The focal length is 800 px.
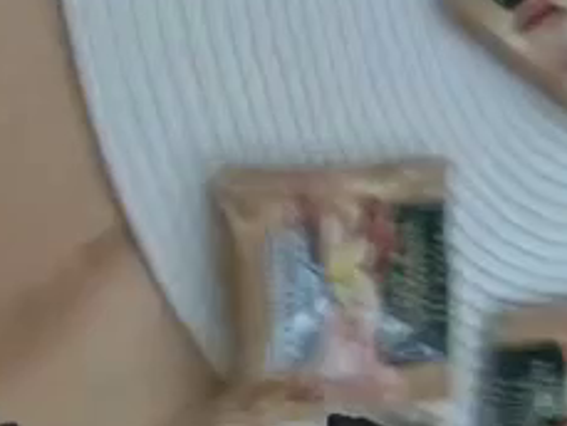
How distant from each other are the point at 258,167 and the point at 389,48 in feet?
0.161

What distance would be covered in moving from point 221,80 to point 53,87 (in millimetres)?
40

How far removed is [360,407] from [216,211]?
6.6cm

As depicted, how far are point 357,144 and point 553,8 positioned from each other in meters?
0.070

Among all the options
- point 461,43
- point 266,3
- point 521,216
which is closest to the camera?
point 266,3

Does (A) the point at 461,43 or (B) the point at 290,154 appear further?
(A) the point at 461,43

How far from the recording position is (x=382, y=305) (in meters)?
0.211

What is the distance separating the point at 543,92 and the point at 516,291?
57 millimetres

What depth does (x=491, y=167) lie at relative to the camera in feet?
0.803

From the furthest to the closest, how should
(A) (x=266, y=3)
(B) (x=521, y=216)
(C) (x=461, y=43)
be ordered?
(B) (x=521, y=216), (C) (x=461, y=43), (A) (x=266, y=3)

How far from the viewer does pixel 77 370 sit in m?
0.170

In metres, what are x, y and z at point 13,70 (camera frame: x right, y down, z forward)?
(-0.053, -0.029, 0.155)

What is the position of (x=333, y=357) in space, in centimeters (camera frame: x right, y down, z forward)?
(1.1, 3.5, 20.1)

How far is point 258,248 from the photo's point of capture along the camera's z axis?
0.185 meters

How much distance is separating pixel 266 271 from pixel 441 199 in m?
0.064

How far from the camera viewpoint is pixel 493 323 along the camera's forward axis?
25.2 cm

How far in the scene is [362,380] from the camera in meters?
0.209

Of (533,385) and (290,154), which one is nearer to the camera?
(290,154)

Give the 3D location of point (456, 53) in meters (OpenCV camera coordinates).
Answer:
(0.043, -0.041, 0.230)

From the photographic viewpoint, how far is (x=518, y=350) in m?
0.256

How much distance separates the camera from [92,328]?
0.562 ft

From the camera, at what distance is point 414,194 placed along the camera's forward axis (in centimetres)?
22.0

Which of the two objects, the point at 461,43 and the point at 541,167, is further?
the point at 541,167
